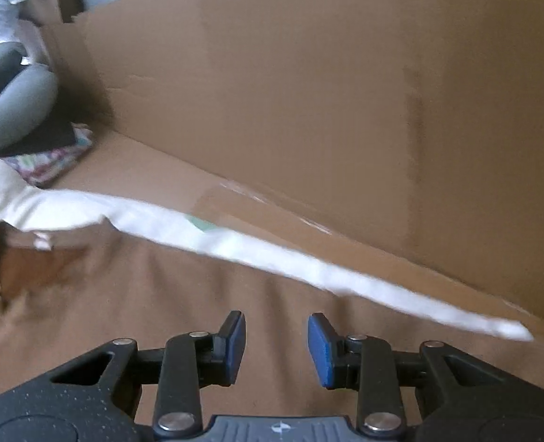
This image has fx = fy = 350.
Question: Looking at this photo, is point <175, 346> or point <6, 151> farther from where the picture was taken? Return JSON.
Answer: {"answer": "point <6, 151>"}

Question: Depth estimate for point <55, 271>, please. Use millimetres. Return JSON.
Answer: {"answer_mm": 275}

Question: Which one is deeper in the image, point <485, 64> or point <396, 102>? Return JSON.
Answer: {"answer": "point <396, 102>"}

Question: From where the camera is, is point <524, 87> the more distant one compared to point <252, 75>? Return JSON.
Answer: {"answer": false}

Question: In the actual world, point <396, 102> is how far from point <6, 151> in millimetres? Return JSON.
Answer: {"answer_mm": 552}

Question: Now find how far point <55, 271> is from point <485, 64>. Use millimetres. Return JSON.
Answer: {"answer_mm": 346}

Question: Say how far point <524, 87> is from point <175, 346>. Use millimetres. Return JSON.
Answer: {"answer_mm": 156}

